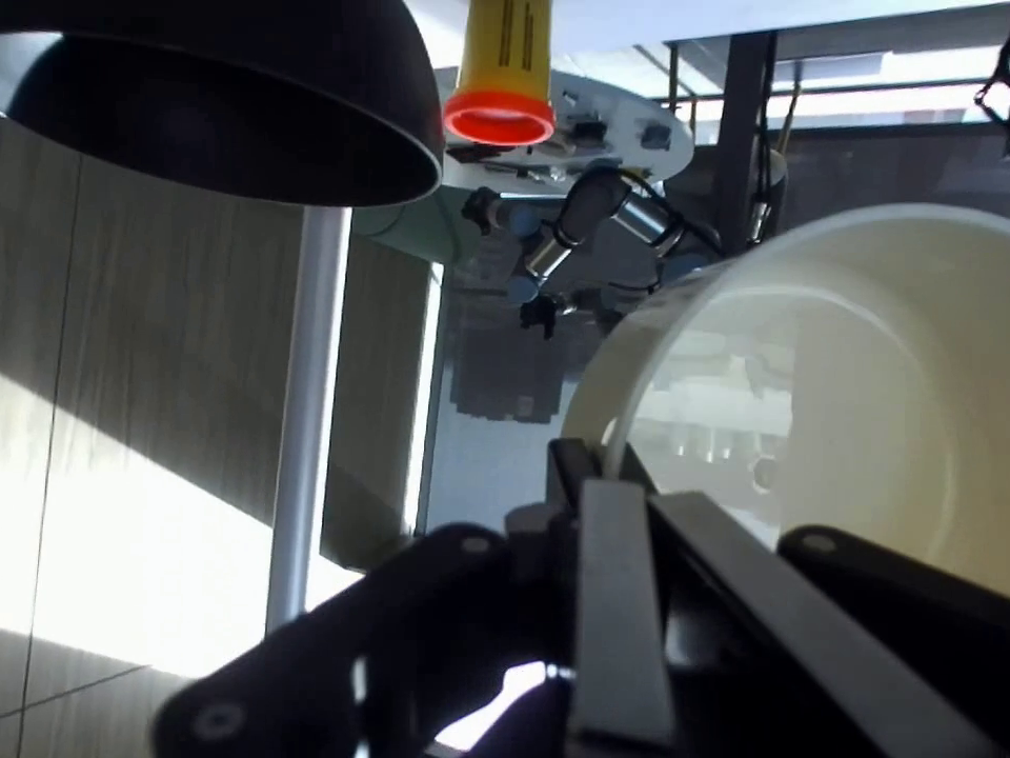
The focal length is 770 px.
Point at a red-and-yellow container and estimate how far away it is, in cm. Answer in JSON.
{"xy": [499, 114], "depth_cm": 34.7}
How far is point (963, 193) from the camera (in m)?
2.89
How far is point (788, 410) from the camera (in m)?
0.20
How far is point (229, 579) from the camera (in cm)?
283.7
